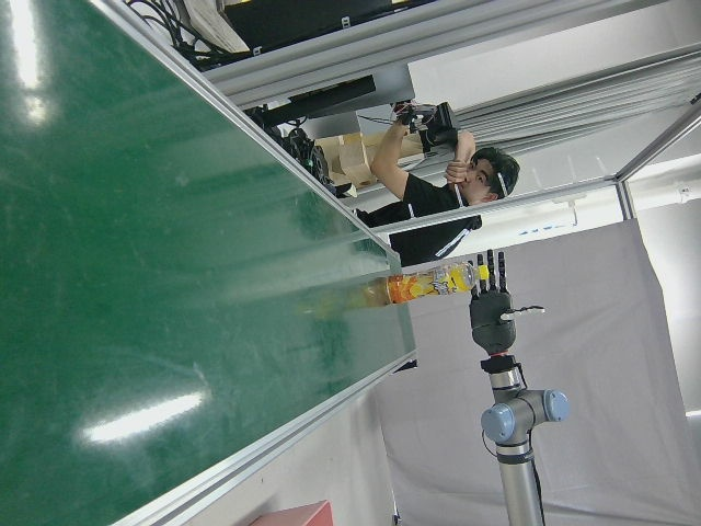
Q: Judging by depth only, is the person located at (439, 197) nearer to the viewer than the point at (584, 450)?
A: no
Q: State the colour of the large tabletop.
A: green
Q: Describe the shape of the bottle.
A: roughly cylindrical, narrowing at the neck
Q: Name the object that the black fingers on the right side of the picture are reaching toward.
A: a plastic drink bottle
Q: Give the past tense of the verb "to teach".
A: The past tense of "to teach" is "taught".
